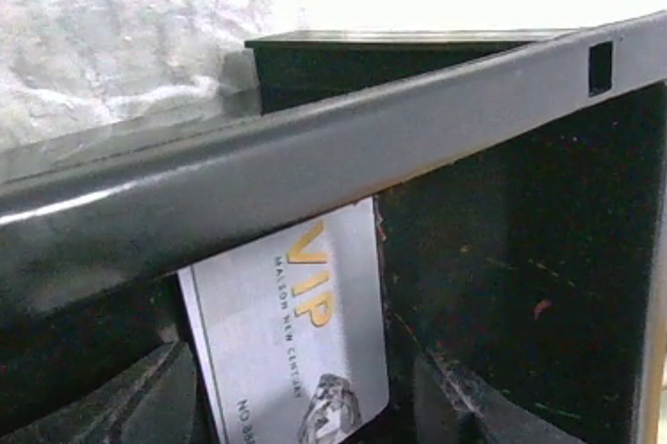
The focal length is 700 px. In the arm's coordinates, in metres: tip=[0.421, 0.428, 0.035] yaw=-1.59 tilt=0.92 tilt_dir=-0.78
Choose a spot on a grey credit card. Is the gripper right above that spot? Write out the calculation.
Grey credit card: at (286, 309)
Going straight down, the gripper lands at: (268, 332)
Offset right in the image ≈ 0.005 m
Offset up in the image ≈ 0.004 m
Image right, in the arm's axes = (cos(yaw), sin(yaw)) = (cos(-1.59), sin(-1.59)) = (-0.019, -1.000)
Image up, in the arm's axes = (-sin(yaw), cos(yaw)) = (1.000, -0.019)
Move = offset right × image right + offset up × image up = 0.005 × (-0.019, -1.000) + 0.004 × (1.000, -0.019) = (0.004, -0.005) m
Target = tip + move = (0.421, 0.428) + (0.004, -0.005) = (0.425, 0.423) m
Length of the move = √(0.004² + (-0.005)²) = 0.006 m
Lined up (within 0.02 m)? 0.006 < 0.02, so yes
